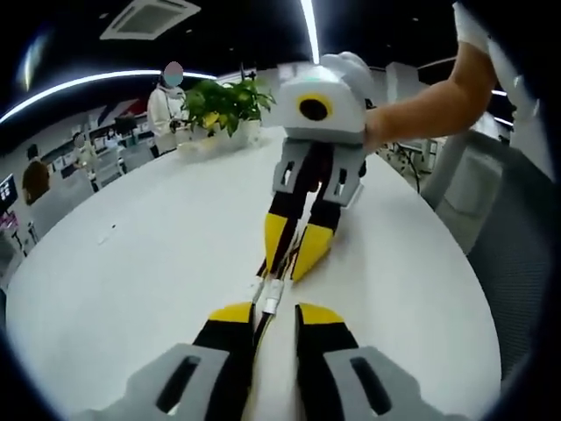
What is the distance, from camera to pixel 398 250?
0.582 feet

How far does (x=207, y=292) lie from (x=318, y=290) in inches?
3.97

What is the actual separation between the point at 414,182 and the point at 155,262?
3.07m

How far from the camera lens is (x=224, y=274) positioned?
172 millimetres

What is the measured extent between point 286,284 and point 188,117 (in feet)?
2.46

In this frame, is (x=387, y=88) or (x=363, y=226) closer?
(x=363, y=226)

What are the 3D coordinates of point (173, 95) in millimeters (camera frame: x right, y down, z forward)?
(-898, -1056, 1132)

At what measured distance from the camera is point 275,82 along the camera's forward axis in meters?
4.64

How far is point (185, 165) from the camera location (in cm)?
59.9

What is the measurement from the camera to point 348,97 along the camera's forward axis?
108mm

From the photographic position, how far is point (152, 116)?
1.05 m

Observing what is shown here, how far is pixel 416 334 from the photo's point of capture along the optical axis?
3.70 inches

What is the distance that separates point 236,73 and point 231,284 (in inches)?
255.49

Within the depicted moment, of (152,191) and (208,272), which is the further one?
(152,191)

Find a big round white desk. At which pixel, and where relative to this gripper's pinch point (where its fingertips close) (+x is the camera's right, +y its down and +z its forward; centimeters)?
[131, 263], offset (-19.0, 0.9, 5.9)

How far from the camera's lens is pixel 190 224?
253 mm

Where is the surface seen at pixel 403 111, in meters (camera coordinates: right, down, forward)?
(0.170, -0.145, 0.176)

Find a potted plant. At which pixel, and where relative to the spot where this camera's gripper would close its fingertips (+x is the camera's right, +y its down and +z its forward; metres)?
(223, 105), offset (-0.192, -0.457, 0.434)

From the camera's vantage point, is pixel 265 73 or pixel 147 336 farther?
pixel 265 73
